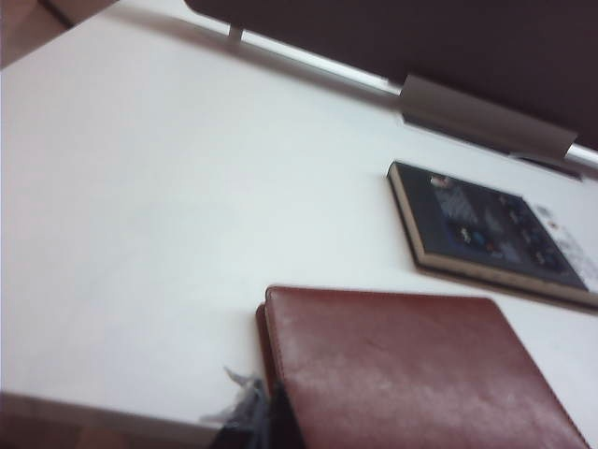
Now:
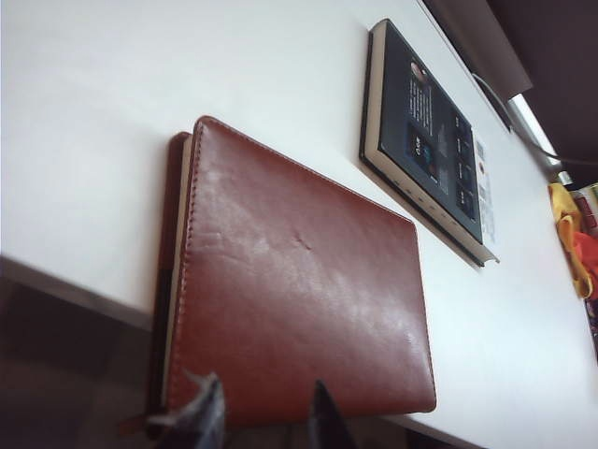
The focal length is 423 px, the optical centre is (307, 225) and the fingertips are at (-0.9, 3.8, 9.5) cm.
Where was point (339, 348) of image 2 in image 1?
[450, 428]
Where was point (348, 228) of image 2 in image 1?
[418, 323]
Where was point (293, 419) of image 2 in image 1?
out of view
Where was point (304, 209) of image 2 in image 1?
[369, 321]
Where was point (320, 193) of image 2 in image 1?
[380, 305]
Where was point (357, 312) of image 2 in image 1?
[456, 391]
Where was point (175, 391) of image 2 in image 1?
out of view
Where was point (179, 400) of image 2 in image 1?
out of view
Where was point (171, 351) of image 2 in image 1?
out of view
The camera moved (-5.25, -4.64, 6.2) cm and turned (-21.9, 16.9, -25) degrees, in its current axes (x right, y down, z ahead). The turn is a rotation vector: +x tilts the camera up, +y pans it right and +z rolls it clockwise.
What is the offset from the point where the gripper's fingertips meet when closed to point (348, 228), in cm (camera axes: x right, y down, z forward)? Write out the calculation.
In image 1: (418, 323)
Lens distortion: small
With the camera's turn undone = (418, 323) rotated by (21.9, -16.9, 25) degrees = (277, 172)
Parallax in x = 277 - 348 = -71 px
Pixels from centre = 277 - 307 = -30 px
Depth = (focal length · move right - pixels from centre · move ahead) / parallax = (423 · (-5.25) - (-30) · 6.2) / (-71) = (-2220.75 - (-186)) / (-71) = -2034.75 / (-71) = 28.7 cm
Right of the camera = (x - centre x) · depth / focal length = (348 - 307) · 28.7 / 423 = 2.8 cm
Down from the camera = (y - centre y) · depth / focal length = (228 - 225) · 28.7 / 423 = 0.2 cm
From the fingertips = (right, down, depth) - fingertips = (2.8, 0.2, 28.7) - (-0.9, 3.8, 9.5) = (3.7, -3.6, 19.2) cm
Would closing now pinch that exact spot? no
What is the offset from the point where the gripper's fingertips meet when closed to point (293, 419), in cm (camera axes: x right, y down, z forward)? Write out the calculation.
In image 1: out of view, so can't triangulate
Depth ≈ 21.0 cm
Right of the camera = (x - centre x) · depth / focal length = (293 - 307) · 21.0 / 423 = -0.7 cm
Down from the camera = (y - centre y) · depth / focal length = (419 - 225) · 21.0 / 423 = 9.6 cm
From the fingertips = (right, down, depth) - fingertips = (-0.7, 9.6, 21.0) - (-0.9, 3.8, 9.5) = (0.2, 5.8, 11.5) cm
Would closing now pinch that exact spot? no
